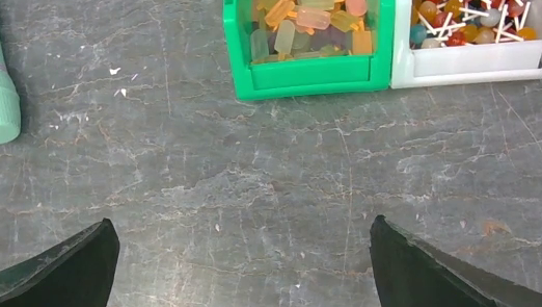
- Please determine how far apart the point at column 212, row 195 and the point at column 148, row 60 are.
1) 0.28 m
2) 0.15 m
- 2
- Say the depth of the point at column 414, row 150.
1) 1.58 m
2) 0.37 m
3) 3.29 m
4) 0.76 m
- 2
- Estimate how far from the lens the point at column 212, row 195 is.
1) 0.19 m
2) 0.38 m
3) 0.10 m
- 2
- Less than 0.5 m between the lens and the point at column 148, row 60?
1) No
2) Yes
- 2
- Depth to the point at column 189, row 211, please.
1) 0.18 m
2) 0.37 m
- 2
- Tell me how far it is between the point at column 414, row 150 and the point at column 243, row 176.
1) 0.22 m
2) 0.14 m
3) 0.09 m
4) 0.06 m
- 2
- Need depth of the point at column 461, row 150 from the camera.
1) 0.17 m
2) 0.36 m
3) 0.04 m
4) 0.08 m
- 2
